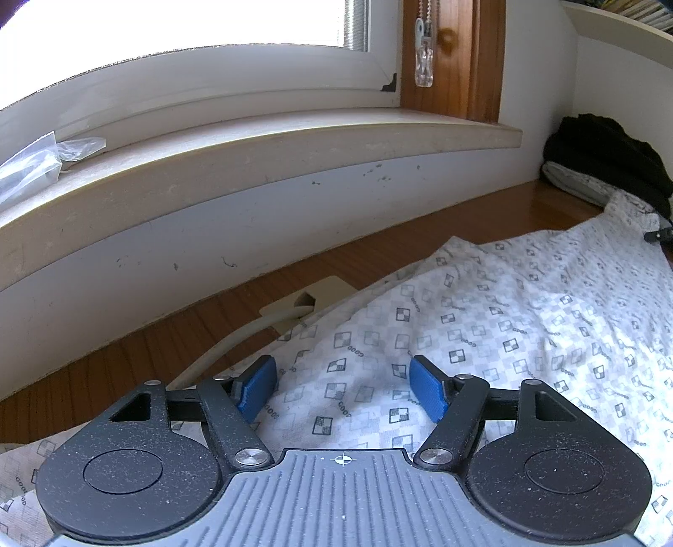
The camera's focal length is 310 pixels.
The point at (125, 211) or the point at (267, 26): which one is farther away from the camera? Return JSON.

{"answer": "point at (267, 26)"}

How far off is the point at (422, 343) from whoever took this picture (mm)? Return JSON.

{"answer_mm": 164}

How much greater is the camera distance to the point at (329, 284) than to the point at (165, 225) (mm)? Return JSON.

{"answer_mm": 63}

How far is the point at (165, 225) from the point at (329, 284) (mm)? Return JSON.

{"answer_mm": 125}

